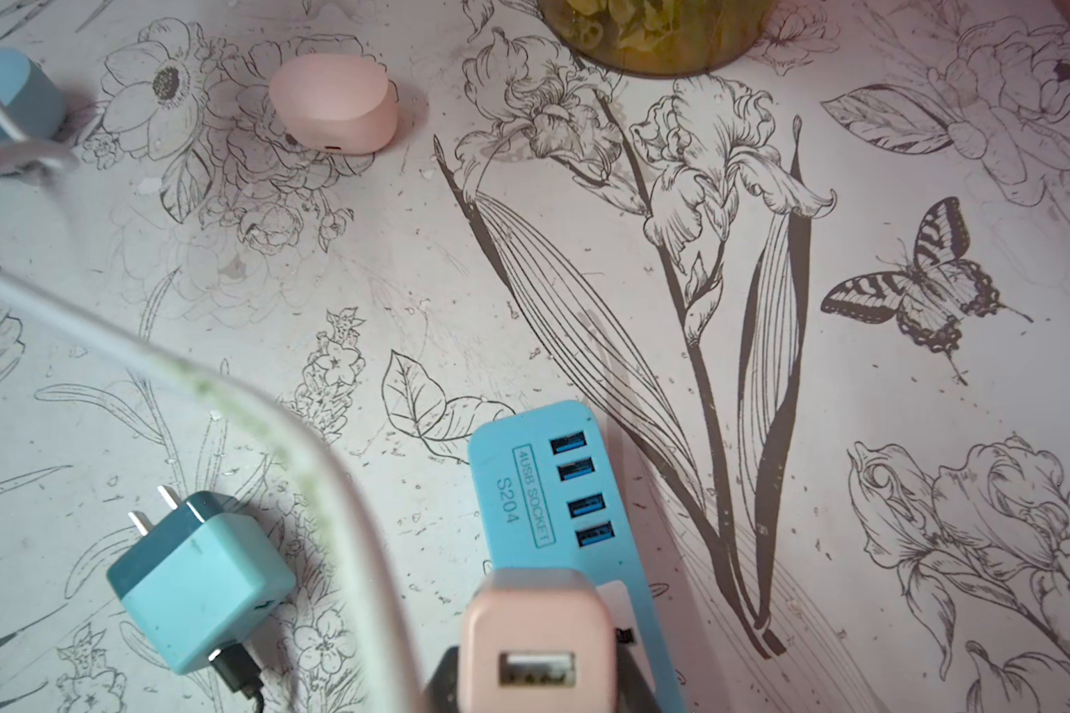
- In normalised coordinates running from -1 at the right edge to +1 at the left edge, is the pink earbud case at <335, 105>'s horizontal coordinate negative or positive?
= positive
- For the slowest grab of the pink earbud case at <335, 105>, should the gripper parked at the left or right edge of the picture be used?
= right
